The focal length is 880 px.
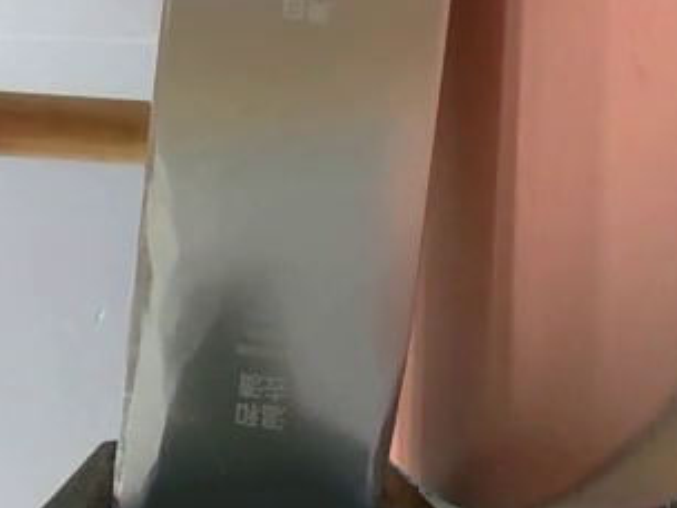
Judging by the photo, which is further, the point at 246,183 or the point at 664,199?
the point at 246,183

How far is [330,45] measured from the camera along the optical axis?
0.374 feet

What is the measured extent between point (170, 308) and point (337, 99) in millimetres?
34

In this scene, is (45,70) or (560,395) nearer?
(560,395)

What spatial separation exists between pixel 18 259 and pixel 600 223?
81.8 centimetres

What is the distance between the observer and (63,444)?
843 mm

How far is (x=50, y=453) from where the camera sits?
83.9 centimetres

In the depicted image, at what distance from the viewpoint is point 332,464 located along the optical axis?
11.2 centimetres

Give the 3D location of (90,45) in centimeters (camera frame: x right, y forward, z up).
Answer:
(-19.0, 66.7, 15.8)

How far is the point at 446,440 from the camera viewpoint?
0.133 m

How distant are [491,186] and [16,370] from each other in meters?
0.800

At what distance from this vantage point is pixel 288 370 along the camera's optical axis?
0.112 meters

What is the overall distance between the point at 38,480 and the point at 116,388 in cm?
12.1

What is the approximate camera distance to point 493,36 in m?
0.123

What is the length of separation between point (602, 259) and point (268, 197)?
0.041 meters

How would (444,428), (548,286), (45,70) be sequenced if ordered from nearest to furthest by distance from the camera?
(548,286) < (444,428) < (45,70)

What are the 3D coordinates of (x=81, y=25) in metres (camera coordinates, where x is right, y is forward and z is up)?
(-0.183, 0.620, 0.161)

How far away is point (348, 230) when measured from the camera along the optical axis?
11.3 centimetres

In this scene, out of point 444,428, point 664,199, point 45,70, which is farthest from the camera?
point 45,70

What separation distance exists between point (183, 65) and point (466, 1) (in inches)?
1.73

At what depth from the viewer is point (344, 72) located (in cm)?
11.4

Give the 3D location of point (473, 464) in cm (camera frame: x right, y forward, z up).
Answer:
(1.9, 12.4, -3.0)
